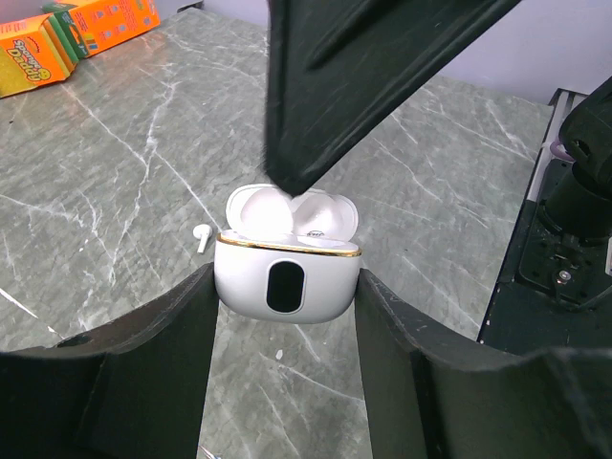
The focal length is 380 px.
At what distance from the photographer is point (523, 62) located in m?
0.565

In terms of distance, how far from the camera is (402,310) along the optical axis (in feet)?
0.334

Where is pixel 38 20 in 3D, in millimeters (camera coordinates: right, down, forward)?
(-383, -304, 534)

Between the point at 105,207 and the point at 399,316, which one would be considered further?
the point at 105,207

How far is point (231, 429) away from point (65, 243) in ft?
0.830

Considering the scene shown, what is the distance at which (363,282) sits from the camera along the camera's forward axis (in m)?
0.129

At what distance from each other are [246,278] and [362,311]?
4.2 centimetres

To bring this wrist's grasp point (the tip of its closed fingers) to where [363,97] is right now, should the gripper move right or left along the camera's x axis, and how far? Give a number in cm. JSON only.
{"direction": "right", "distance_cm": 2.2}

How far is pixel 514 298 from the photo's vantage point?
33.3 centimetres

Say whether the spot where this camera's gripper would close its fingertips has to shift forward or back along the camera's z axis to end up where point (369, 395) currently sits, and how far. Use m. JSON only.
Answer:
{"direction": "back", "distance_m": 0.034}

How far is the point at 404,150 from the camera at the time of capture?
0.471 m

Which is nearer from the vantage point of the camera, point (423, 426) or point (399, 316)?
point (423, 426)

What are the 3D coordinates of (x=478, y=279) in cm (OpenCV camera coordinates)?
(16.3, 4.5, 34.9)

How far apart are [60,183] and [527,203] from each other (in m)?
0.531

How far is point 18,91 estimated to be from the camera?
54.6 cm

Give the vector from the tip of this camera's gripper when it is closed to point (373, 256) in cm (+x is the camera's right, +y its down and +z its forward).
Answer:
(7.3, 0.6, 21.6)

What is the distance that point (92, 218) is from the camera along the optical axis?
395mm

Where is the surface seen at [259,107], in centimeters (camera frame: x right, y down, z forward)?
(-6.4, -17.7, 53.2)

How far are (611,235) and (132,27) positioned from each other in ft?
2.526

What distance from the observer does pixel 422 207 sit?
0.408 meters

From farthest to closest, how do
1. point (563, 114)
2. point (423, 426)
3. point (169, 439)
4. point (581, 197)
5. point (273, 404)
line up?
point (563, 114) → point (581, 197) → point (273, 404) → point (169, 439) → point (423, 426)

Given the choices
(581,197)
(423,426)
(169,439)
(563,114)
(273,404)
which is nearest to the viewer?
(423,426)

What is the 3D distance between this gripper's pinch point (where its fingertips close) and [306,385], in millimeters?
170

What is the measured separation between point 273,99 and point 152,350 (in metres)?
0.068

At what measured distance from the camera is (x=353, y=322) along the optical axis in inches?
12.63

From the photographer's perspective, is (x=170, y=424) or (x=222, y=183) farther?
(x=222, y=183)

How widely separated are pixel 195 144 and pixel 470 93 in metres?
0.411
